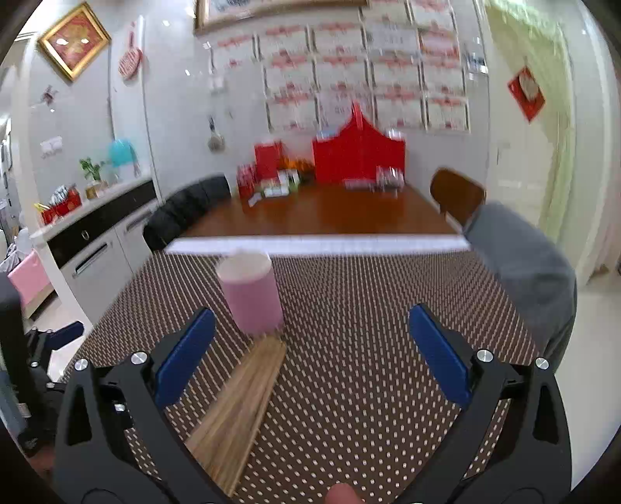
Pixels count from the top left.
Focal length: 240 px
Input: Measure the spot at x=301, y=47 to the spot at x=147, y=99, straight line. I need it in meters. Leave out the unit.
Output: 0.99
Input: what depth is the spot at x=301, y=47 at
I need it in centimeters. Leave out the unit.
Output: 90
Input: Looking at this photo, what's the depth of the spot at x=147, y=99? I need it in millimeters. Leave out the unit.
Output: 1046
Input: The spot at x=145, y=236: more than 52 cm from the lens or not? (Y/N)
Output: Y
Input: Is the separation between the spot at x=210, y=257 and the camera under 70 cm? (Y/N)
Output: Y
